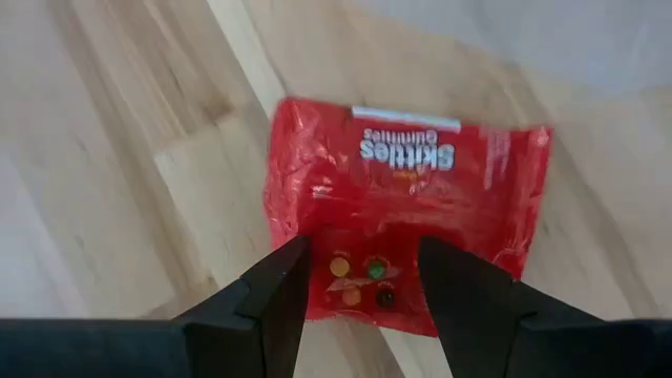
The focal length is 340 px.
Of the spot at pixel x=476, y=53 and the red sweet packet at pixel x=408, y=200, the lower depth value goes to the red sweet packet at pixel x=408, y=200.
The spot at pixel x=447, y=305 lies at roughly 3.3 inches from the camera.
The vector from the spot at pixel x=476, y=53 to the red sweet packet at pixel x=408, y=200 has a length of 2.7 inches.
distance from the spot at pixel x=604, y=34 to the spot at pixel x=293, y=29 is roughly 4.9 inches
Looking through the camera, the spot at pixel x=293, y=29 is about 5.2 inches away.
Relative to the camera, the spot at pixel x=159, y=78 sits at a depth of 5.0 inches.
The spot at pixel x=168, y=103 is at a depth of 5.0 inches.
